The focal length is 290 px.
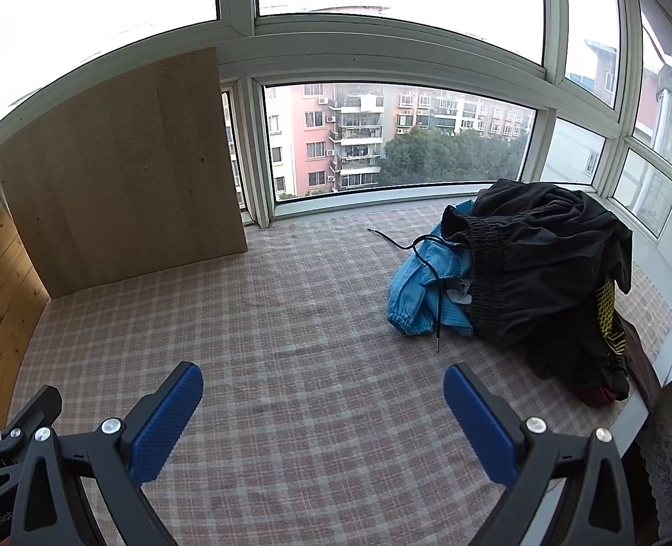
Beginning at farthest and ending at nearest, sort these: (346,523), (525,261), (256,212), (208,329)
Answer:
(256,212), (208,329), (525,261), (346,523)

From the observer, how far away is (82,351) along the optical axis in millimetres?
364

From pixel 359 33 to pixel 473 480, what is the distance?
2.345ft

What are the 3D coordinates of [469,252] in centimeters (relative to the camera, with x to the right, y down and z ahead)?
(21.3, -3.4, 42.6)

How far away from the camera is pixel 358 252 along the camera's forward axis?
0.57m

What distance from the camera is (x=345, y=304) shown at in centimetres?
47.3

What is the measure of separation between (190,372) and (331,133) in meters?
0.62

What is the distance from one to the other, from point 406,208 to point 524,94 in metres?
0.50

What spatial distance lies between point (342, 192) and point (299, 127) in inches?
8.10

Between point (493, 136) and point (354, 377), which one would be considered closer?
point (354, 377)

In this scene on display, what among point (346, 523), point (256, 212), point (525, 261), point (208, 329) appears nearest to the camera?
point (346, 523)

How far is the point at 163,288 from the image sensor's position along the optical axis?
1.614ft

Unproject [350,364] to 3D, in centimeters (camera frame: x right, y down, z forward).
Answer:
(2.1, 12.8, 39.0)

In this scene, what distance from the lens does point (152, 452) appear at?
0.06 metres

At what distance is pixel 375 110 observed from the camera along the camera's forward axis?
0.59 metres

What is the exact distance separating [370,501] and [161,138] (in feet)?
2.03

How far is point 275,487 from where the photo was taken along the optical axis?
25.9 centimetres

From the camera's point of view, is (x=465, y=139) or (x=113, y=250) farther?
(x=465, y=139)

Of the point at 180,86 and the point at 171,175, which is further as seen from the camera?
the point at 171,175

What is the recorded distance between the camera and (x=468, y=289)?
43.1 centimetres

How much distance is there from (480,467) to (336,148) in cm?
67.3

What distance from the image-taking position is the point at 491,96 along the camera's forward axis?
0.61 metres

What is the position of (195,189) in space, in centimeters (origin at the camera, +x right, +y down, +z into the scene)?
(-25.5, -15.5, 46.8)
